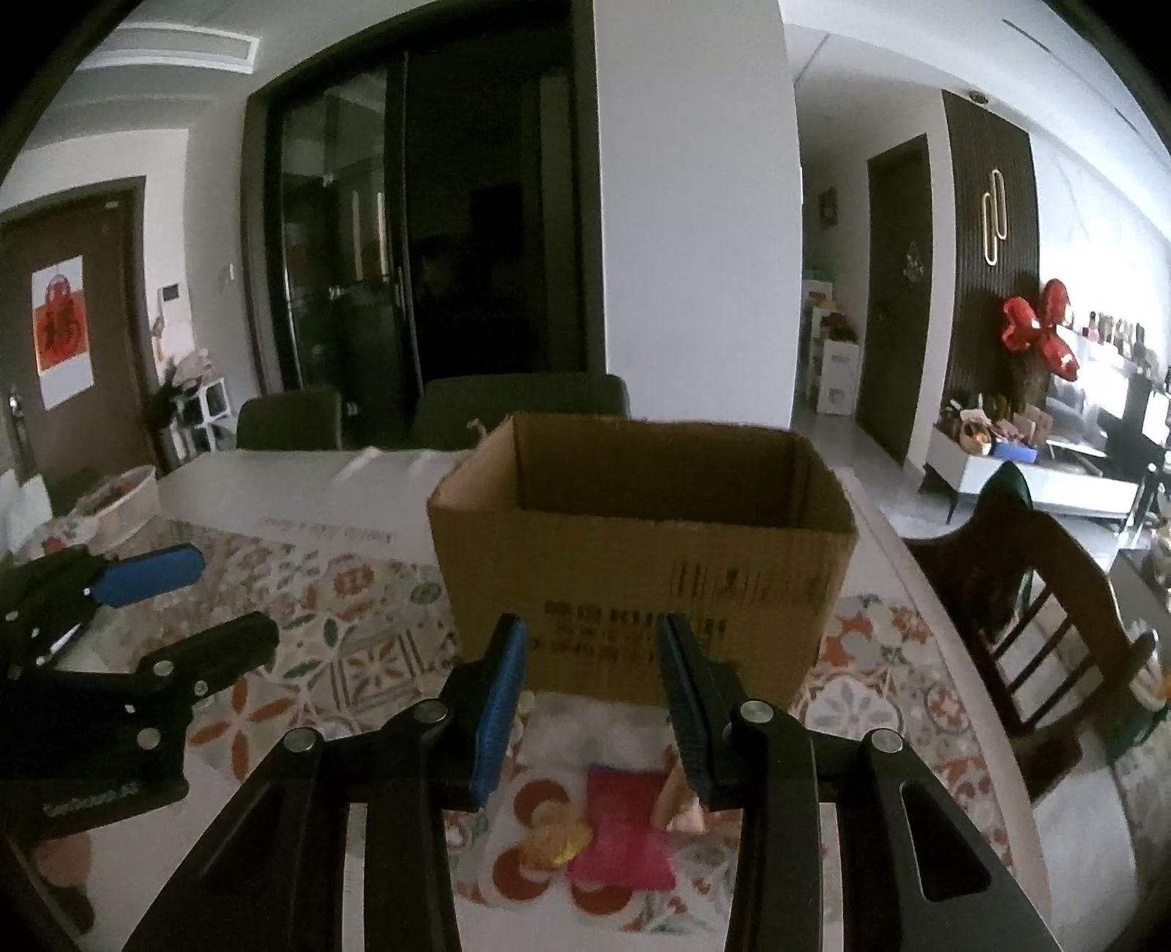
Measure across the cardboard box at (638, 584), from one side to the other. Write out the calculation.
Real size ≈ 20.3 cm
Opposite edges: (631, 702), (648, 422)
Size in pixels = √((648 - 631)² + (702 - 422)²) = 281 px
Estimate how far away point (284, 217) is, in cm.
130.0
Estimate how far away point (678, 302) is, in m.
1.231
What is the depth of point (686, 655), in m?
0.094
